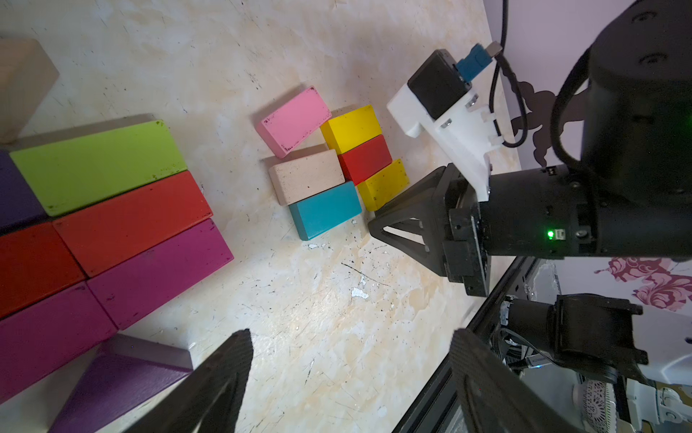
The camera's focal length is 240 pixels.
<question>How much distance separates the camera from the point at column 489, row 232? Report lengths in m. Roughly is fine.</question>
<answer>0.17 metres</answer>
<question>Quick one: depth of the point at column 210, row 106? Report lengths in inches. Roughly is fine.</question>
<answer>7 inches</answer>
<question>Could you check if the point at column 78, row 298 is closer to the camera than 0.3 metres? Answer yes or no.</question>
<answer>yes</answer>
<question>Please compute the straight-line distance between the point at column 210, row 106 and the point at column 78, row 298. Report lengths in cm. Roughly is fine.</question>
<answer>12 centimetres</answer>
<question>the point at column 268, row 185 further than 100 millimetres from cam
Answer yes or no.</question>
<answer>yes</answer>
